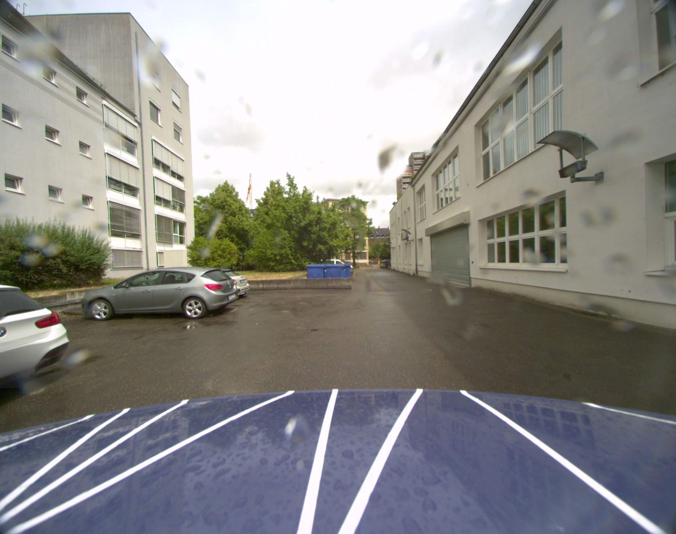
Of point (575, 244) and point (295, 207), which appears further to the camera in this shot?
point (295, 207)

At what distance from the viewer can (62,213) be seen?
1305 centimetres

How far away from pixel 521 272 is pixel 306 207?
631 inches

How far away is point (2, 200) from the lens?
418 inches

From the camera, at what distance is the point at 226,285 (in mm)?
7864

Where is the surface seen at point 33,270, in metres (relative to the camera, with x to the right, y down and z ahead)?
(-10.17, 0.12, 8.23)

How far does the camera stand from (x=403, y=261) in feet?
95.7

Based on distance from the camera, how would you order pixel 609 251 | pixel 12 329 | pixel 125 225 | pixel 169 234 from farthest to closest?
1. pixel 169 234
2. pixel 125 225
3. pixel 609 251
4. pixel 12 329

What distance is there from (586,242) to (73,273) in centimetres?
1603

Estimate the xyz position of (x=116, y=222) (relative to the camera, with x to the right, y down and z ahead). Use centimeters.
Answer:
(-1661, -334, 1853)

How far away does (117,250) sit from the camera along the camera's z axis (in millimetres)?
16267

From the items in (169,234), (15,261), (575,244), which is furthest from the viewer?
(169,234)

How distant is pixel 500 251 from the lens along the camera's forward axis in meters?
10.4

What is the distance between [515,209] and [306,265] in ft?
48.2

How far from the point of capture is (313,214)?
22002mm

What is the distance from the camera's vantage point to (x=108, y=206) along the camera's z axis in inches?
617

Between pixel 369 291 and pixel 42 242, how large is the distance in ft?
41.0

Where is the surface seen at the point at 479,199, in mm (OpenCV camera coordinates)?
(6268, -2995, 11095)

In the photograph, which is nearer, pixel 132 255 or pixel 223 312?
pixel 223 312

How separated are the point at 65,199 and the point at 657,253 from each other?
22.5 metres

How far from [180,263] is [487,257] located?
15.1 metres

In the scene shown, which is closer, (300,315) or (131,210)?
(300,315)

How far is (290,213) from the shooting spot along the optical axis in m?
20.5
